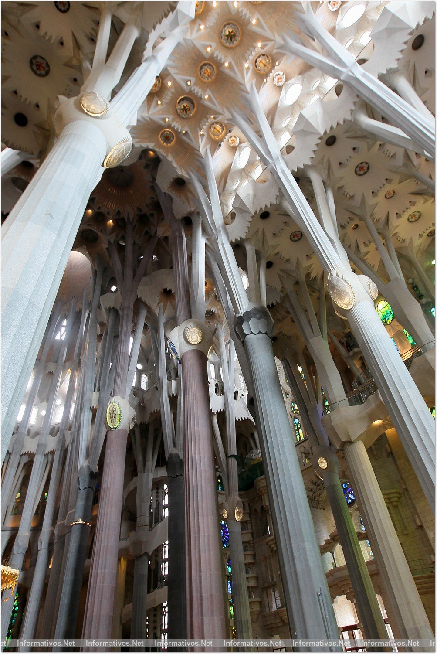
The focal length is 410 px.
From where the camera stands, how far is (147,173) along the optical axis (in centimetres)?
1677

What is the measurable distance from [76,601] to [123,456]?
14.8ft

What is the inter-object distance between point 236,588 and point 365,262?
11798 millimetres

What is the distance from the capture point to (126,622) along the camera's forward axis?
730 inches

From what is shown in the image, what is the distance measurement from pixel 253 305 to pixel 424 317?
192 inches

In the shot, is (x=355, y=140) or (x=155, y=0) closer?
(x=155, y=0)

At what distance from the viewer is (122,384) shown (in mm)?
14273

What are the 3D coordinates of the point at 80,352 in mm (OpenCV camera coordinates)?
(-7249, 1342, 21734)

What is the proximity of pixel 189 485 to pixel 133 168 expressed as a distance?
40.9ft

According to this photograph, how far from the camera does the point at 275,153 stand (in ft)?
35.5

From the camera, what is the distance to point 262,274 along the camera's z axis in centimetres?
1262

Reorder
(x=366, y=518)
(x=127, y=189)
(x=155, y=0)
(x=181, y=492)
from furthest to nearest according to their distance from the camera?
(x=127, y=189), (x=181, y=492), (x=366, y=518), (x=155, y=0)

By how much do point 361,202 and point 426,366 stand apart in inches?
206

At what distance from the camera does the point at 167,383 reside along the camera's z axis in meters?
17.3

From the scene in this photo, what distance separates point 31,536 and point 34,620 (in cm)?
589

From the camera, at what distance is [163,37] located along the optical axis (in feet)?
30.0

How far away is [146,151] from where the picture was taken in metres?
16.0

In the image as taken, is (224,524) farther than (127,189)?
Yes

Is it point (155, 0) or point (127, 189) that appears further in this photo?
point (127, 189)

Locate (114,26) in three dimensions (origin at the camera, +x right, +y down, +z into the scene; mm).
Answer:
(-2343, -6778, 9328)

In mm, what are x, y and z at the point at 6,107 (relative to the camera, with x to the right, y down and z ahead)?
(-5193, -5380, 10125)

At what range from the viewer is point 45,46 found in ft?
31.8

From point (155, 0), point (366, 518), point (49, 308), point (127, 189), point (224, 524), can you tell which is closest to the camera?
point (49, 308)
